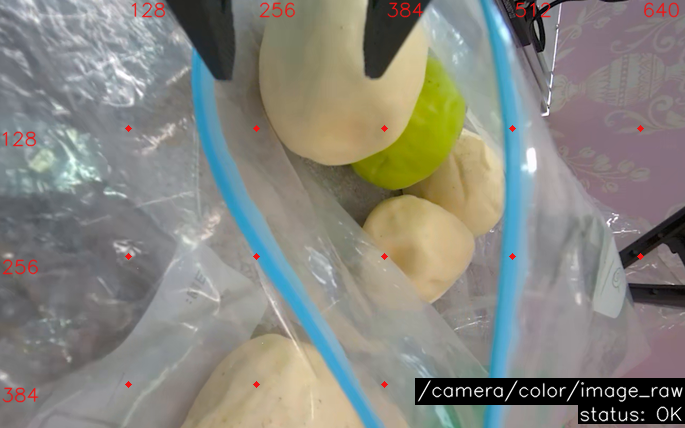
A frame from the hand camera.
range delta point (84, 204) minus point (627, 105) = -567 mm
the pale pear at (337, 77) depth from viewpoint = 142 mm
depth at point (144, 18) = 136 mm
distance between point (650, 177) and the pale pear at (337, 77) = 703 mm
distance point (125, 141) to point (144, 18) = 44 mm
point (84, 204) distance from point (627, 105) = 812 mm
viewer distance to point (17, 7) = 105 mm
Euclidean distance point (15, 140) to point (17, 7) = 37 mm
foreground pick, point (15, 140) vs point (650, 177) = Point (15, 140)
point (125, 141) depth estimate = 128 mm
